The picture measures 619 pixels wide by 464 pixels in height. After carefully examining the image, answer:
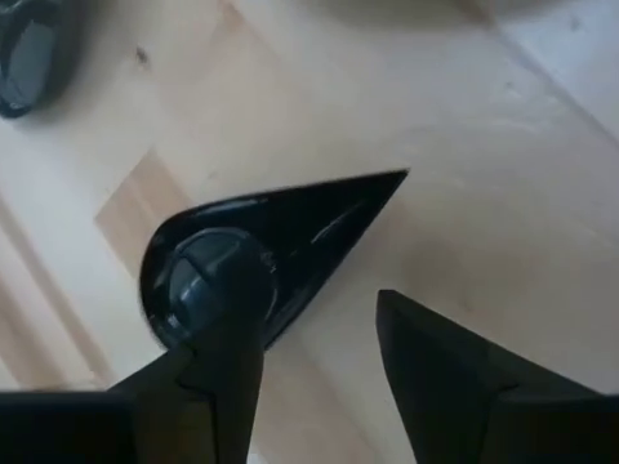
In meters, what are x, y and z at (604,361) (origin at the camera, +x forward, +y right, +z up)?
(0.109, 0.073, -0.032)

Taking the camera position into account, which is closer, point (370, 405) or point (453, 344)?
point (453, 344)

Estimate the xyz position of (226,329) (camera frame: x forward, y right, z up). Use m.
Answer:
(0.079, -0.016, -0.019)

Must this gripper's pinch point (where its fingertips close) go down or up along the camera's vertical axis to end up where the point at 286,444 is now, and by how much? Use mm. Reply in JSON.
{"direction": "down", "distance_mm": 56}

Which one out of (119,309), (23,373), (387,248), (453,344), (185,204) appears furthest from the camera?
(23,373)

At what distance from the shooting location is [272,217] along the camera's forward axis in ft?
0.328

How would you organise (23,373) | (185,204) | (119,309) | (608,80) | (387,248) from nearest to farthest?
(608,80), (387,248), (185,204), (119,309), (23,373)

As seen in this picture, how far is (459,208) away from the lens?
0.373 ft

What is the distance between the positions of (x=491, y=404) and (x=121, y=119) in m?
0.144

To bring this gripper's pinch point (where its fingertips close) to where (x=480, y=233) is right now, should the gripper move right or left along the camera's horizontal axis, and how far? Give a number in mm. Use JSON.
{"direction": "right", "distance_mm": 42}

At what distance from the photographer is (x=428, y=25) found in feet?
0.354

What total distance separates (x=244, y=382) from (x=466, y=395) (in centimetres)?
3.8

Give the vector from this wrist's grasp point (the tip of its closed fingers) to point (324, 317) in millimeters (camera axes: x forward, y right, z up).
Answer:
(24, 2, -8)

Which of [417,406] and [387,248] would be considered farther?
[387,248]

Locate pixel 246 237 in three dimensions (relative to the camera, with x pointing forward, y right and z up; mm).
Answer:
(102, -15, -1)

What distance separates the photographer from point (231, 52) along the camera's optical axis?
12.8cm

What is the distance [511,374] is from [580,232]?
5.8cm

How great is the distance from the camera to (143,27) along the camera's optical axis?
5.43 inches

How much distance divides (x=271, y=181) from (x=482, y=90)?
6.3cm

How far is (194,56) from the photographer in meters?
0.133

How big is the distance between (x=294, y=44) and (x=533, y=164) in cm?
7.1

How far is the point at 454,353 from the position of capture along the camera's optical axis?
7.2 centimetres

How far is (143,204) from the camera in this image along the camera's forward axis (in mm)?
151

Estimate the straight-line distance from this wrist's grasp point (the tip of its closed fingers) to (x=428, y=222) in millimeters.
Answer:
38

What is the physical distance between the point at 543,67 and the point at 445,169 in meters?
0.031

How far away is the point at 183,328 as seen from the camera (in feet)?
0.358

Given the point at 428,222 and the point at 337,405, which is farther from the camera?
the point at 337,405
